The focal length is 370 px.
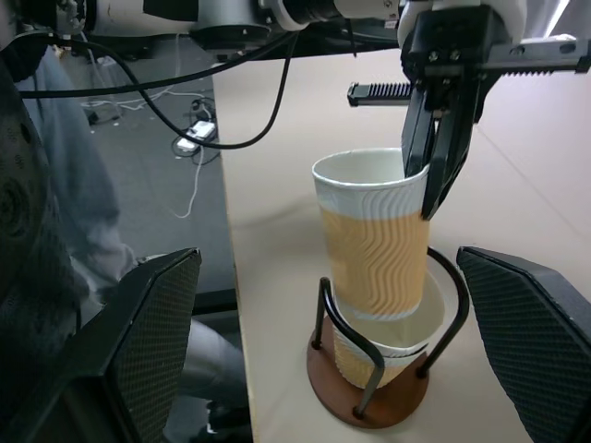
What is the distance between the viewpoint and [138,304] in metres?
0.07

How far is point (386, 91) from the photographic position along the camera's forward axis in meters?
0.23

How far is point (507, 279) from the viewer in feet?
0.26

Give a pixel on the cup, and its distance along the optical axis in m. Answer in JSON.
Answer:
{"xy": [374, 240], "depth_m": 0.189}

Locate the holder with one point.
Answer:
(368, 406)

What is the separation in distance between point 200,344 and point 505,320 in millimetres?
468

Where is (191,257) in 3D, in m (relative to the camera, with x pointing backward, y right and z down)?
(-0.096, -0.026, 0.010)

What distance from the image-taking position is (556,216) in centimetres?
43.3

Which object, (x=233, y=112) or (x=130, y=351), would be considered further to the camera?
(x=233, y=112)

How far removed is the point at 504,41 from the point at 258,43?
0.21m

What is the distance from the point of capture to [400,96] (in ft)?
0.75

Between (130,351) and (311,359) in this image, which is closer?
(130,351)

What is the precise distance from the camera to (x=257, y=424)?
28.6 centimetres

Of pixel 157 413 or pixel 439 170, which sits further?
pixel 439 170

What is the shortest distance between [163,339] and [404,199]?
13.5 cm

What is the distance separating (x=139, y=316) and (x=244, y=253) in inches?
13.11

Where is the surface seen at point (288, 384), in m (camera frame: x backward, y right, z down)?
(-0.307, -0.001, 0.139)

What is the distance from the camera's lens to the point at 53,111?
740 millimetres

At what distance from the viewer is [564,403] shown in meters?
0.06
